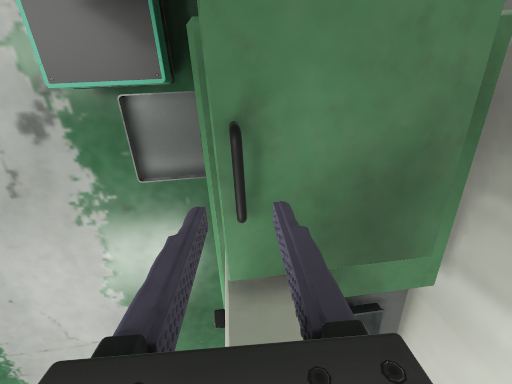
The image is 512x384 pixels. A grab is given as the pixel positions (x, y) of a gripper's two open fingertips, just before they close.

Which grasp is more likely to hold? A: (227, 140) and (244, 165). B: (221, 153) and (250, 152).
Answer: B

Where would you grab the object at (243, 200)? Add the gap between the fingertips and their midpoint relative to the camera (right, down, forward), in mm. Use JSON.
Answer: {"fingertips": [[222, 172], [252, 170]], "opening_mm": 34, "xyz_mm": [-21, -24, 274]}

